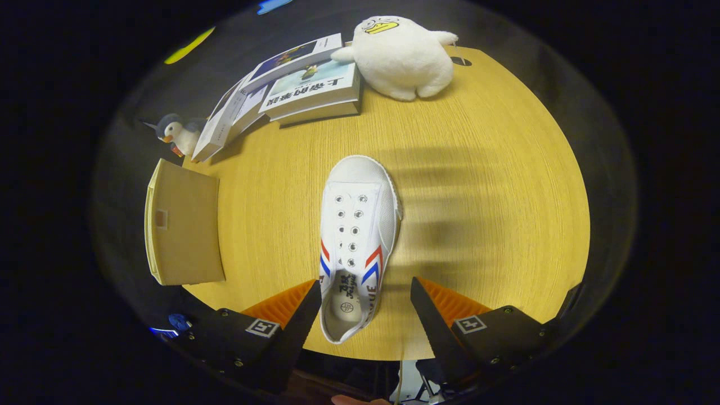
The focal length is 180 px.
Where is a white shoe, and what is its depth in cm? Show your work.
Location: (361, 214)
Endpoints: (320, 248), (391, 251)
Size in pixels = sqrt((391 - 320)^2 + (251 - 248)^2) = 71 px
True size ≈ 7.4 cm
Depth = focal length * true size / size in pixels = 180 * 7.4 / 71 = 18.8 cm
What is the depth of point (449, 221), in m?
0.215
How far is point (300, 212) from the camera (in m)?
0.264
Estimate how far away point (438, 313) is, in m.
0.089
